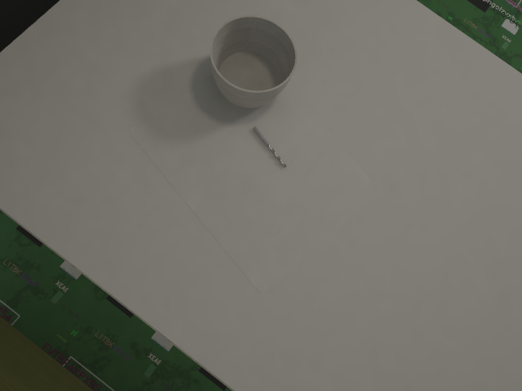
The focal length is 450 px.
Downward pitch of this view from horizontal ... 72 degrees
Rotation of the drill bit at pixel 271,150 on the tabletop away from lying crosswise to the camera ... 52 degrees
